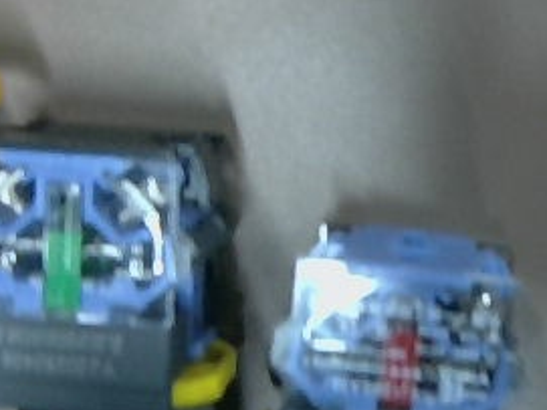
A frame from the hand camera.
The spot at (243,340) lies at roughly 16.9 centimeters from the camera.
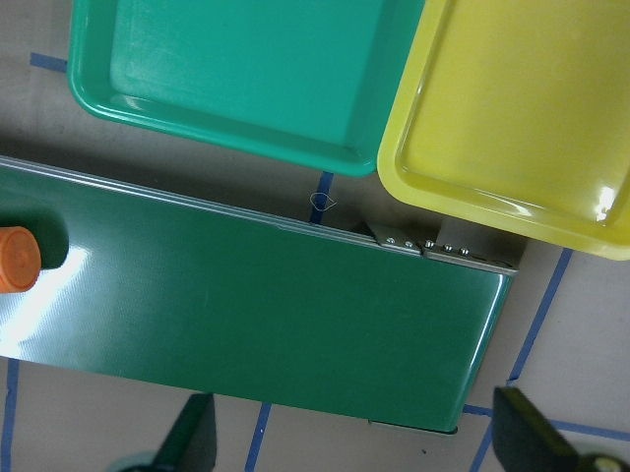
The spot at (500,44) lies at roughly 36.7 centimeters from the camera.
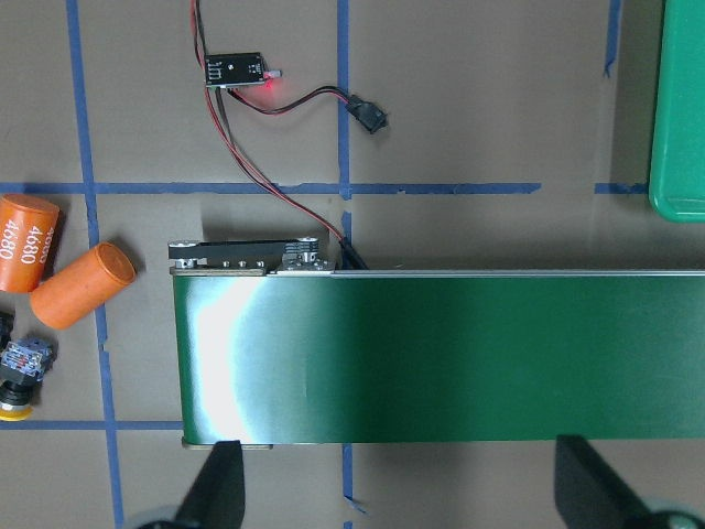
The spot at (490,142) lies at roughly 47.6 centimeters from the camera.
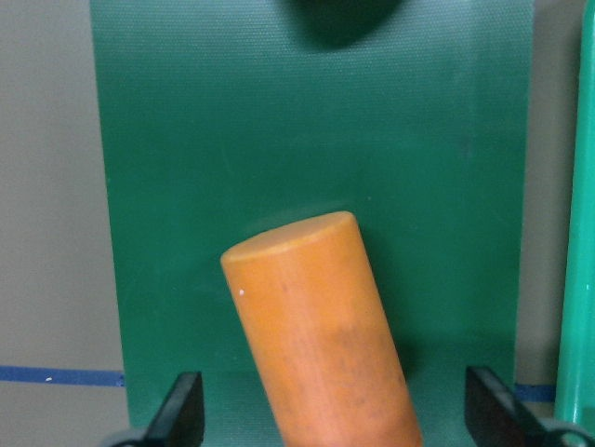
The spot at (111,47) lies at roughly 14.9 centimeters from the camera.
